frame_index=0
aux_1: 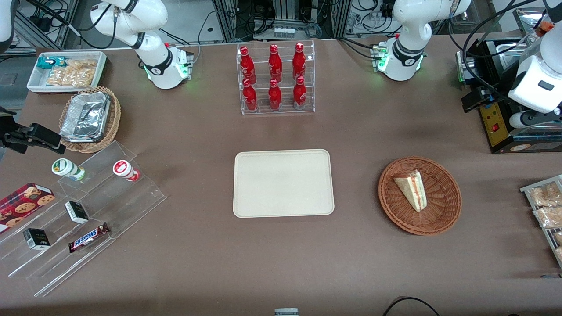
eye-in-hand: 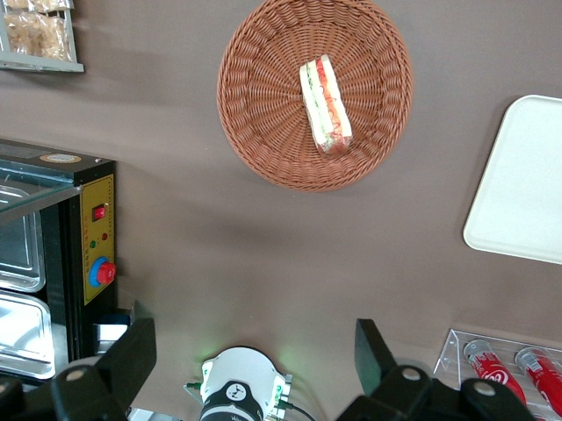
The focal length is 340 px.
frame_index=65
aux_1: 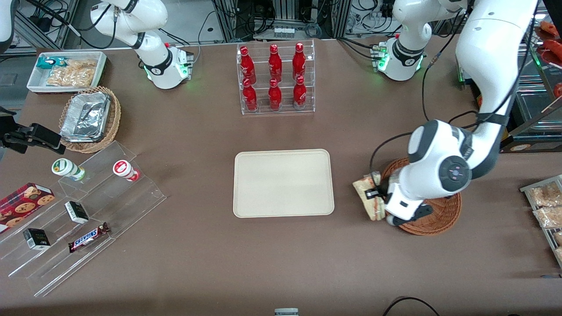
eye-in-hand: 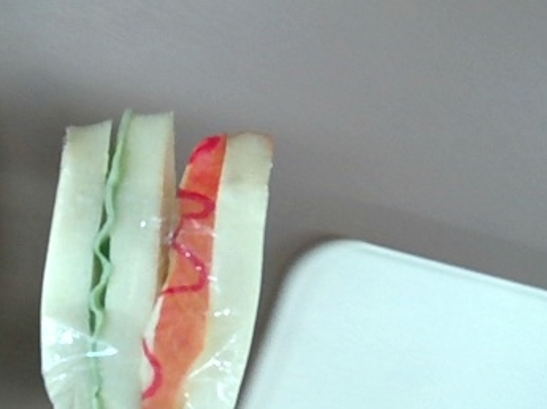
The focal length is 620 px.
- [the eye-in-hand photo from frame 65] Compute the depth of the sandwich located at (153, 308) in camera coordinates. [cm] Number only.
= 12.0
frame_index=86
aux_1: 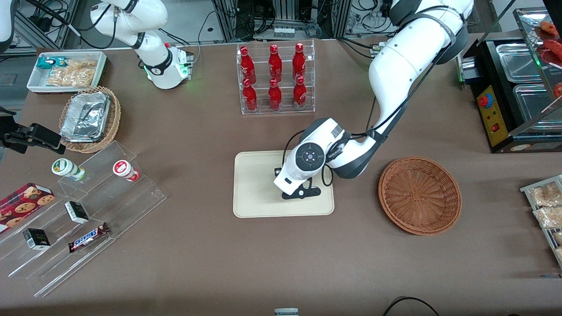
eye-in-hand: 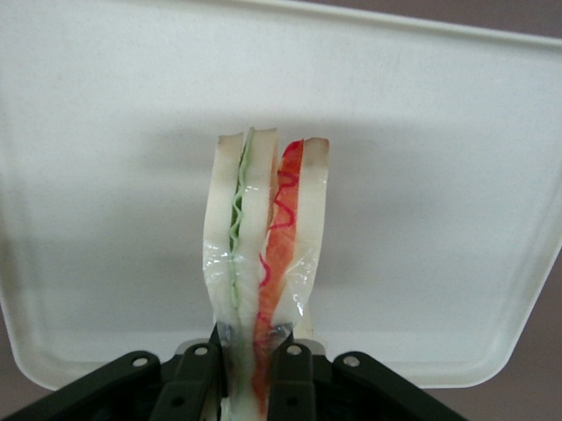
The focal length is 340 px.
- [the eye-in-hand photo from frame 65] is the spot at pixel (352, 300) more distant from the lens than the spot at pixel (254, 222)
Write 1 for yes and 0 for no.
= 1
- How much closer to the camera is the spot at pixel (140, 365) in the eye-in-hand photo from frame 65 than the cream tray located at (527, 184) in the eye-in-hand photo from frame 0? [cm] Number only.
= 44.9
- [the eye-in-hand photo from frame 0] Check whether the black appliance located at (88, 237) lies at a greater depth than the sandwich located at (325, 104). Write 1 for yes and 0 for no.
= 1
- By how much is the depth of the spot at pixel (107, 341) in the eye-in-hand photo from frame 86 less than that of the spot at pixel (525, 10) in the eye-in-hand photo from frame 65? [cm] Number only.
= 8.6
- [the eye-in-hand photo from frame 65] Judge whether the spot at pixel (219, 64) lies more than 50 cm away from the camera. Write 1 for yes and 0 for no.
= 0
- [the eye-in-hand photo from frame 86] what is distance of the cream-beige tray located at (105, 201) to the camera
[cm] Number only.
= 20.7
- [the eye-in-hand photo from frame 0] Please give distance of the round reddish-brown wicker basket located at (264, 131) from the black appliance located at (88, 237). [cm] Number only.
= 35.3
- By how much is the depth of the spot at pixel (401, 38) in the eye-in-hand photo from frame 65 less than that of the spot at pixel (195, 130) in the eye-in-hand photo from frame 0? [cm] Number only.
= 28.1
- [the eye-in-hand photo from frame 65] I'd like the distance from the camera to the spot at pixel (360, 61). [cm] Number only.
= 31.6
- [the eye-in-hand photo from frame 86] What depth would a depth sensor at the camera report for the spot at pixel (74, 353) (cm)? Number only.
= 24.6
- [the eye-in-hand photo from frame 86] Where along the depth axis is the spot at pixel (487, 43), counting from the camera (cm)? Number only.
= 19.4
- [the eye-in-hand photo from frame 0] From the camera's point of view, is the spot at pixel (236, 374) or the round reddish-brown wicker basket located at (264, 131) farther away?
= spot at pixel (236, 374)
